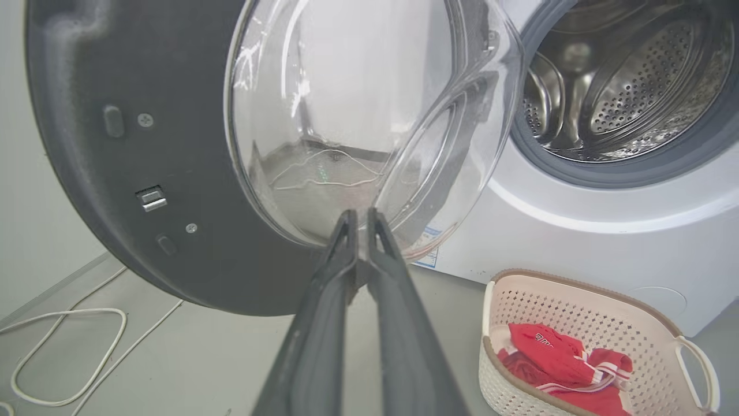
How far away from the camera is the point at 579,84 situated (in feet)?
2.33

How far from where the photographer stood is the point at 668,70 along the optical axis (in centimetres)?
58.5

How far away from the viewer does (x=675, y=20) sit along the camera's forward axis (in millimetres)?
537

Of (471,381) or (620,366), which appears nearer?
(620,366)

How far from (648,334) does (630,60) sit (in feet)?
1.92

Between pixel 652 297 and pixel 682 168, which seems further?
pixel 652 297

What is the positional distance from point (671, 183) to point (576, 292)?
0.784ft

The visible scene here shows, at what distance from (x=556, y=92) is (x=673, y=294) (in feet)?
1.73

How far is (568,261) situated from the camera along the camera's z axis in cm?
55.2

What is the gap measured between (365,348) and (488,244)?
0.33 m

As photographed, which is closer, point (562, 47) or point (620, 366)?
point (620, 366)

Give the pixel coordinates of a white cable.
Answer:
(70, 346)

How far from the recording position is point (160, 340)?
23.90 inches

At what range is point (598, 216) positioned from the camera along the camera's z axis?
0.50 metres

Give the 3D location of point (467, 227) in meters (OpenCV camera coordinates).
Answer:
(0.211, 0.059, 0.598)

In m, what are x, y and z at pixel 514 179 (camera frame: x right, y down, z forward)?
(0.275, -0.038, 0.529)

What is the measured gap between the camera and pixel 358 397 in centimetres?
50.7

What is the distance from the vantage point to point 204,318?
0.65 m
